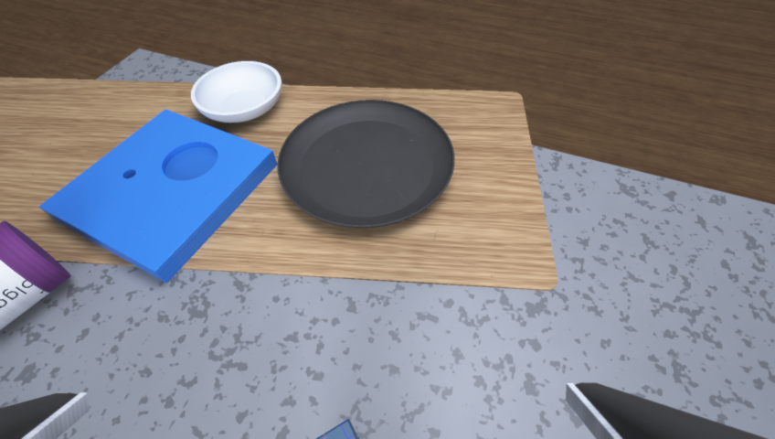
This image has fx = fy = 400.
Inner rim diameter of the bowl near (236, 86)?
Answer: 8cm.
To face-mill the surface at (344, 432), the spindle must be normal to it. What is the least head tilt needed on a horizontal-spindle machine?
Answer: 90 deg.
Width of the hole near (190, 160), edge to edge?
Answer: 4cm.
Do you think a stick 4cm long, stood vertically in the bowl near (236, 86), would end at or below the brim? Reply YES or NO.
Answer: NO.
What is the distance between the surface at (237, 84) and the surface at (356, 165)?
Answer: 17cm.
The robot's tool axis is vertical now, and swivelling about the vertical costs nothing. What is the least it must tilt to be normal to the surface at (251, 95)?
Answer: 0 deg.
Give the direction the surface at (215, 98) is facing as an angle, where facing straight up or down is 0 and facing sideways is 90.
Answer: 31 deg.
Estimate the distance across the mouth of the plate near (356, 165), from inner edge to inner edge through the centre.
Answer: 14cm.
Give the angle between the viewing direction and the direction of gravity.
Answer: 36 deg.
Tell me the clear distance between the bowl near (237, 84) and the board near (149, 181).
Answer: 1cm.
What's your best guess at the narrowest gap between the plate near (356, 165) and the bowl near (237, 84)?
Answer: 4cm.
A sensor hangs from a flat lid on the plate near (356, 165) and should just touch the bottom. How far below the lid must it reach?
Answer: 1cm.
